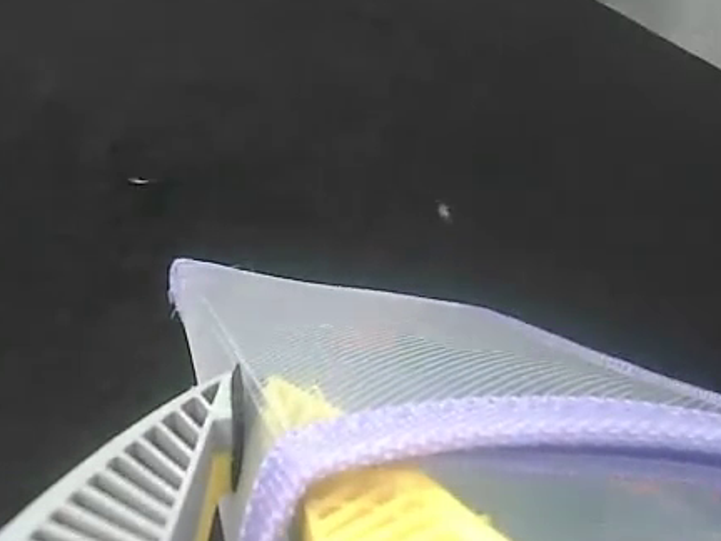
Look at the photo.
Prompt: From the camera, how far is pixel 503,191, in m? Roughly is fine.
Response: The camera is 0.36 metres from pixel 503,191.

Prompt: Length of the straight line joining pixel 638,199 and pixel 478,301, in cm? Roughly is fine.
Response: I get 10 centimetres.

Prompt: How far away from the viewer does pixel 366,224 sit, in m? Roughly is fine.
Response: Looks like 0.34 metres.

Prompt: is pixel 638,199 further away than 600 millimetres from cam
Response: nope

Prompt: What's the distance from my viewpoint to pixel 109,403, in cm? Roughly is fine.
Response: The camera is 28 centimetres from pixel 109,403.

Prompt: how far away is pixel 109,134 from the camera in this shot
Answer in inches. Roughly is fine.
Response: 13 inches from the camera.

